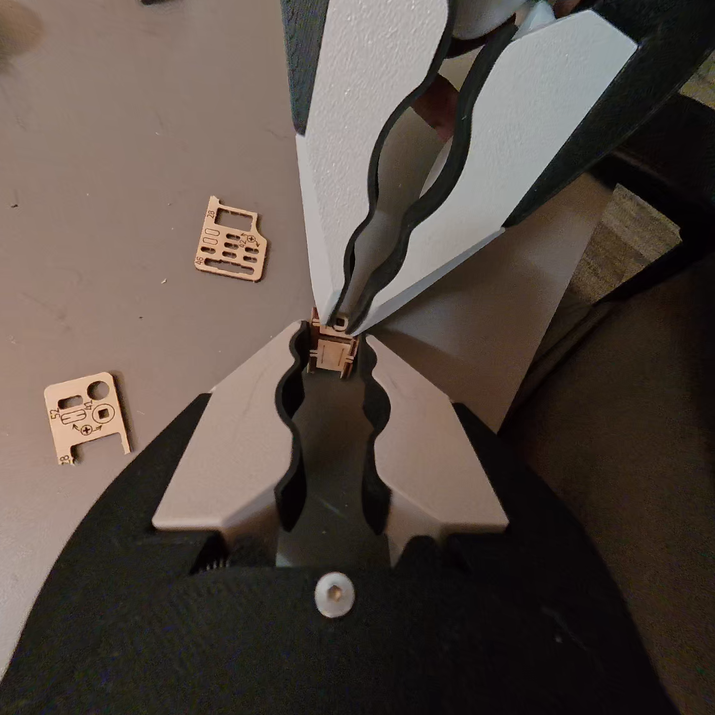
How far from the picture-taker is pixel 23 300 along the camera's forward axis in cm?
12.2

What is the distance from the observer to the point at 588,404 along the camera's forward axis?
0.191 metres

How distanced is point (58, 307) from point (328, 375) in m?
0.110

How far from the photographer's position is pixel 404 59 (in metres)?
0.076

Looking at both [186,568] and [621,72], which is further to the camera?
[621,72]

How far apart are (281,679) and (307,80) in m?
0.112

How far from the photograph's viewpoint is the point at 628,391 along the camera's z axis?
0.188 meters

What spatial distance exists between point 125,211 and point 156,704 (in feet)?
0.546

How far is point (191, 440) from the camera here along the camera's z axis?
78mm

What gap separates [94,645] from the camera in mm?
45

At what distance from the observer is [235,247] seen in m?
0.152

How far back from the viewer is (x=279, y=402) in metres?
0.092

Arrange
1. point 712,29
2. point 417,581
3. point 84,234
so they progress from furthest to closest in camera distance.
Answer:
1. point 84,234
2. point 712,29
3. point 417,581

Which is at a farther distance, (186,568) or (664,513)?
(664,513)

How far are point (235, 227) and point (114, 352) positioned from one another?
7.5cm

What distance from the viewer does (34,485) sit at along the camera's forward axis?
0.110 meters

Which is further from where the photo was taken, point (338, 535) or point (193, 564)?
point (338, 535)

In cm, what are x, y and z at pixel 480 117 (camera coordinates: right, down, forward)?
(2.9, -5.6, 8.3)

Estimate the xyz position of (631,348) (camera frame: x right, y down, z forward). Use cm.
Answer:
(16.0, -0.5, 20.8)

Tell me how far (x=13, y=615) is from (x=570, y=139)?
210 mm

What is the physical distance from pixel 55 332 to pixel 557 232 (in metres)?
0.263

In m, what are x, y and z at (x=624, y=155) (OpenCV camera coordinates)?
(0.164, -0.124, 0.221)

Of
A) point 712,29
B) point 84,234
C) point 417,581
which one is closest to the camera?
point 417,581
